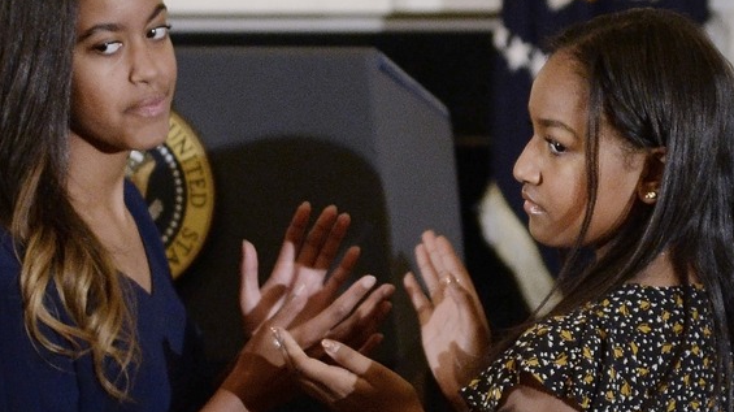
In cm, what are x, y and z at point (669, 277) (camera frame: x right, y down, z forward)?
(33, 8, 306)

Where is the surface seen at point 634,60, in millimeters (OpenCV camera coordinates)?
(296, -161, 3075)

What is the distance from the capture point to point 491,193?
662 centimetres

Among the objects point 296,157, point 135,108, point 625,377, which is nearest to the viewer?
point 625,377

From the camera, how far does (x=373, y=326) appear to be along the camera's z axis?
3672 millimetres

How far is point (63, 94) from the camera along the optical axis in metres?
3.25

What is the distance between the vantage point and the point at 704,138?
302cm

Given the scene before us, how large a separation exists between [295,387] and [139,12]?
59 centimetres

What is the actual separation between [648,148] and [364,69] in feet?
3.51

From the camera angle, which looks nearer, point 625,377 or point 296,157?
point 625,377

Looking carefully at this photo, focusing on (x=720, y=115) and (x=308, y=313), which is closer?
(x=720, y=115)

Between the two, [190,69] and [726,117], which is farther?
[190,69]

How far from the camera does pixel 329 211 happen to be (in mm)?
3892

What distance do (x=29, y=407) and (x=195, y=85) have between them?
4.06ft

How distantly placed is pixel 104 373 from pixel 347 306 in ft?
1.55

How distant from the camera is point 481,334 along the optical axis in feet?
11.9

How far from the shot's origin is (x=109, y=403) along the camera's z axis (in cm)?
323

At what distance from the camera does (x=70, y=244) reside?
3176 millimetres

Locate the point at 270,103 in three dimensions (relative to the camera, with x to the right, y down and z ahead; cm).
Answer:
(-14, -15, 415)

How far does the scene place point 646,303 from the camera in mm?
2962

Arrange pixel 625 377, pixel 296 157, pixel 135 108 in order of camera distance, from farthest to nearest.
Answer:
pixel 296 157
pixel 135 108
pixel 625 377

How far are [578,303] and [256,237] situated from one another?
1.22 m

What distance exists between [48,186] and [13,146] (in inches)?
2.8
